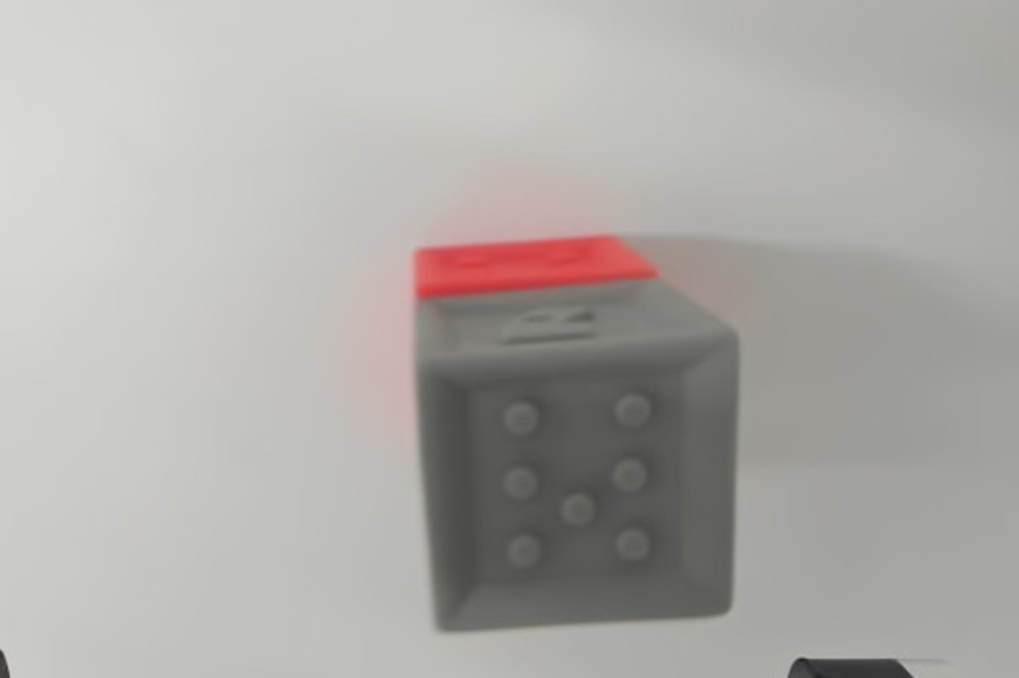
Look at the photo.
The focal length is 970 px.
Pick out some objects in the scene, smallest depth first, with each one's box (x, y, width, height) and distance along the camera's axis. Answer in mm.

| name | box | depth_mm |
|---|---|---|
| gray cube block | [416, 279, 324, 351] | 173 |
| red block | [414, 235, 243, 64] | 231 |

